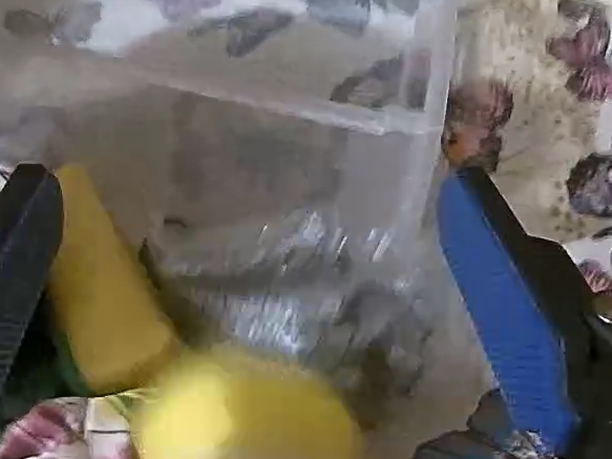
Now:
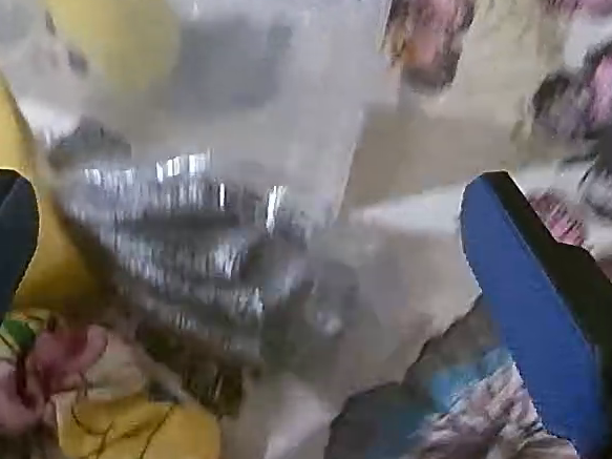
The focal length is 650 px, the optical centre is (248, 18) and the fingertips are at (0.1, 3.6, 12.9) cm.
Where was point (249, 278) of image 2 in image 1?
[326, 344]
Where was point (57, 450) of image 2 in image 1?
out of view
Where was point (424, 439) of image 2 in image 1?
out of view
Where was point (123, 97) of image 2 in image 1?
[203, 197]
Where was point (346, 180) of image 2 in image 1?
[409, 259]
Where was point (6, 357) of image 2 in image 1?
[124, 429]
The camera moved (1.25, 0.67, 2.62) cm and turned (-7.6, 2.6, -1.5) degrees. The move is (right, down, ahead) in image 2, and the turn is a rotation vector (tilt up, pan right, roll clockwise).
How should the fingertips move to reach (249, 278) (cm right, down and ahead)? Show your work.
Match in image 1: (326, 344)
Lens distortion: too large to triangulate
Depth ~ 13.4 cm
Right of the camera ~ 0.0 cm
Down from the camera ~ 5.7 cm
From the fingertips = (right, down, depth) - fingertips = (0.0, 5.7, 13.4) - (0.1, 3.6, 12.9) = (-0.1, 2.1, 0.5) cm
Between the fingers? no
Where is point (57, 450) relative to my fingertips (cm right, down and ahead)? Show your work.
Match in image 1: out of view, so can't triangulate
Depth ~ 12.1 cm
Right of the camera ~ -4.4 cm
Down from the camera ~ 10.0 cm
From the fingertips = (right, down, depth) - fingertips = (-4.4, 10.0, 12.1) - (0.1, 3.6, 12.9) = (-4.5, 6.4, -0.8) cm
Between the fingers? no
